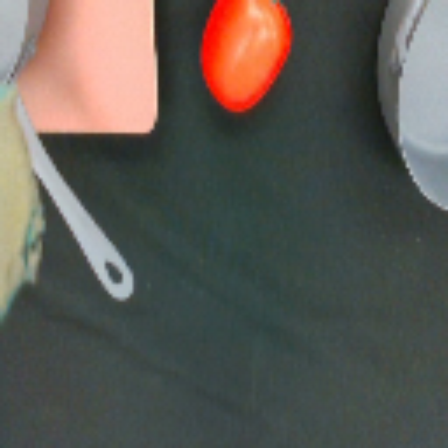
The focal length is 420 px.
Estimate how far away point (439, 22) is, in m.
0.29
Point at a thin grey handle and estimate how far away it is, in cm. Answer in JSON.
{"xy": [78, 218], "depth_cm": 23.1}
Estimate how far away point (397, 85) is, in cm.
24.8
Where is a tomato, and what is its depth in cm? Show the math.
Location: (243, 50)
Edges: (201, 56), (285, 56)
Apparent size = 285 - 201 = 84 px
Real size: about 5.0 cm
Depth = focal length * real size / apparent size = 420 * 5.0 / 84 = 25.0 cm
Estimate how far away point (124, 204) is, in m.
0.32
